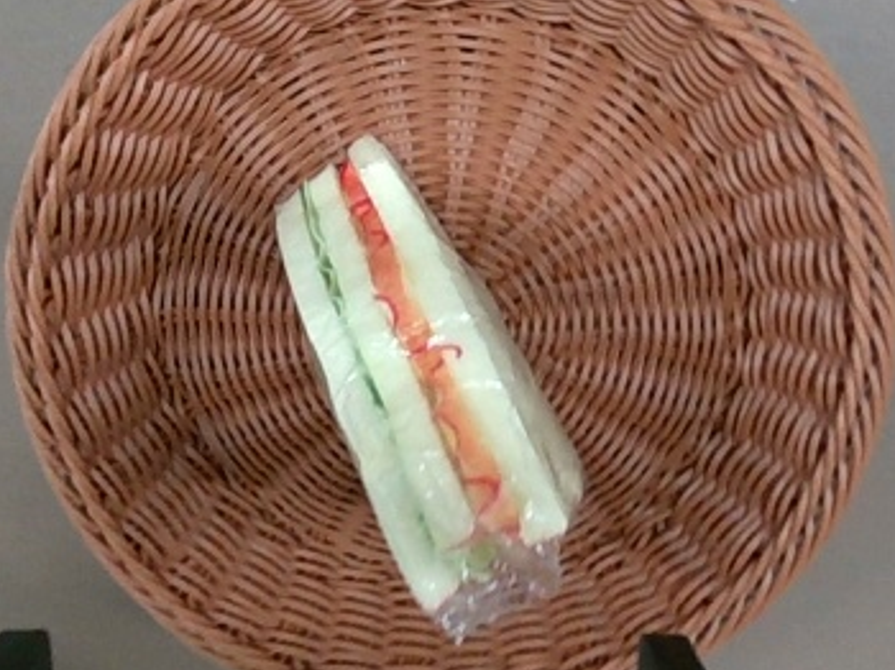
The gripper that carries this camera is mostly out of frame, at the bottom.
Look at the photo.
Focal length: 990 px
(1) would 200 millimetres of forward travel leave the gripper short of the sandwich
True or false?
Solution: False
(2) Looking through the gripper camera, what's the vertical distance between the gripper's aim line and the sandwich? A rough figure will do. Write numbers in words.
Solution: Up: eighteen millimetres
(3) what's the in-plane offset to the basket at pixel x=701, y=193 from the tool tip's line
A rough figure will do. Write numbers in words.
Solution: Right: one hundred eleven millimetres; up: sixty-nine millimetres
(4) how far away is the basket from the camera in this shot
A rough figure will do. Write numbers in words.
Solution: Three hundred fifty millimetres
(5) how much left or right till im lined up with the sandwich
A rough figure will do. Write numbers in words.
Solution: Right: eleven millimetres
